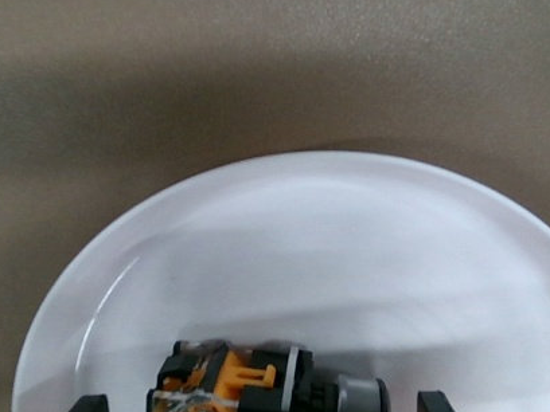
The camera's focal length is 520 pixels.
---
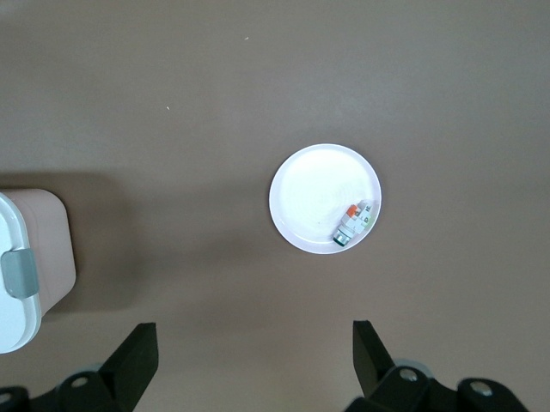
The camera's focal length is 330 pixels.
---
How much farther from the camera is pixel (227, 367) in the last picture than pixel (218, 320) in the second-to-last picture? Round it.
47cm
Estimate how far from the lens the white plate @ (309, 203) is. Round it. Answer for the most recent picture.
57cm
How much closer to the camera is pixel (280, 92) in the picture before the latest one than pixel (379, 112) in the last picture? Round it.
39cm
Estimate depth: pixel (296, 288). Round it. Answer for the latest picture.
60cm
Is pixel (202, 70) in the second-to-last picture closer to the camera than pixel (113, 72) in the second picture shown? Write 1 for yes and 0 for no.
1
